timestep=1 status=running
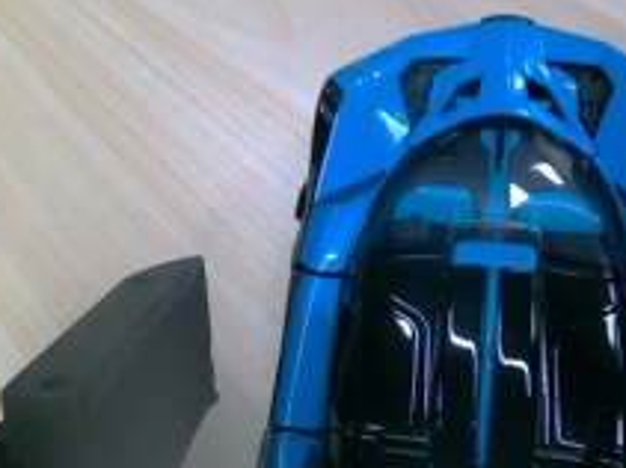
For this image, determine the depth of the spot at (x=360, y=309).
From where the picture was taken, the spot at (x=360, y=309) is about 8 centimeters away.
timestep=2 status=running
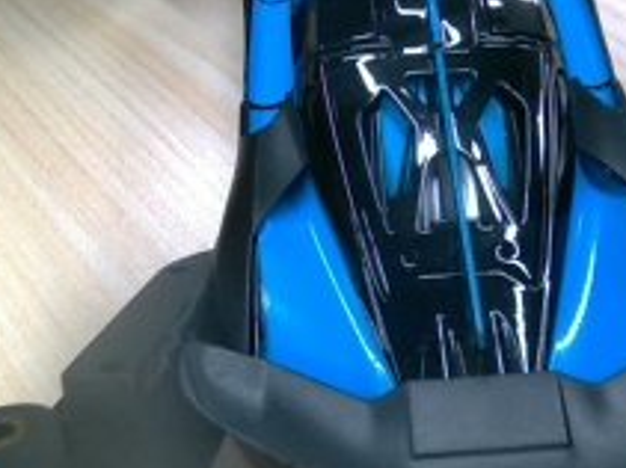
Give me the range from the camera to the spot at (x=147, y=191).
Seen from the camera, the spot at (x=147, y=191) lies at a depth of 13 centimeters.
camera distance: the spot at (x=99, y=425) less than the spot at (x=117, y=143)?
yep
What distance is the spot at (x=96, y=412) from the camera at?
The camera depth at the spot at (x=96, y=412) is 6 centimeters.
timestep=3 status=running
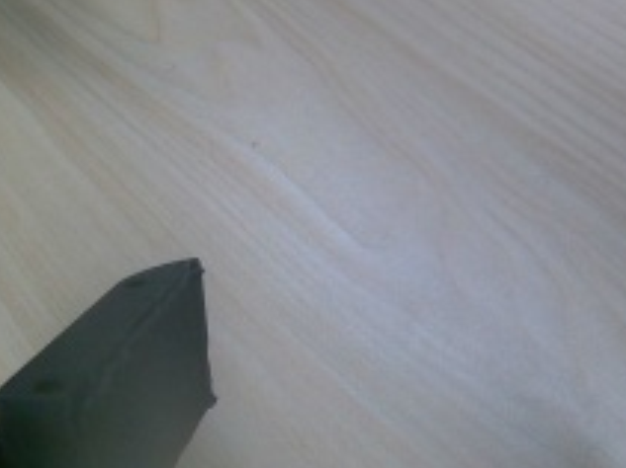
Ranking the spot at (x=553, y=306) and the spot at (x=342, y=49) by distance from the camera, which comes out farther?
Given the spot at (x=553, y=306) and the spot at (x=342, y=49), the farther one from the lens is the spot at (x=342, y=49).
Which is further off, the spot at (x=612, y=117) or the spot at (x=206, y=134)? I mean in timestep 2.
Comparing the spot at (x=612, y=117) with the spot at (x=206, y=134), the object at greater depth is the spot at (x=206, y=134).
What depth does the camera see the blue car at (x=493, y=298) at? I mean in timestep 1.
Seen from the camera, the blue car at (x=493, y=298) lies at a depth of 8 centimeters.
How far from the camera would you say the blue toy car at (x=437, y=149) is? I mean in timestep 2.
The distance from the camera to the blue toy car at (x=437, y=149) is 8 centimeters.
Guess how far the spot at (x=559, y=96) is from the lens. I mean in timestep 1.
From the lens, the spot at (x=559, y=96) is about 10 centimeters away.
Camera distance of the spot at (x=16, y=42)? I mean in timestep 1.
The camera is separated from the spot at (x=16, y=42) by 18 centimeters.
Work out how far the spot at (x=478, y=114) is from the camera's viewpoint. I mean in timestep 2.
Seen from the camera, the spot at (x=478, y=114) lies at a depth of 8 centimeters.
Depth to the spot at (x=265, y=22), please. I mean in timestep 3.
The depth of the spot at (x=265, y=22) is 23 centimeters.
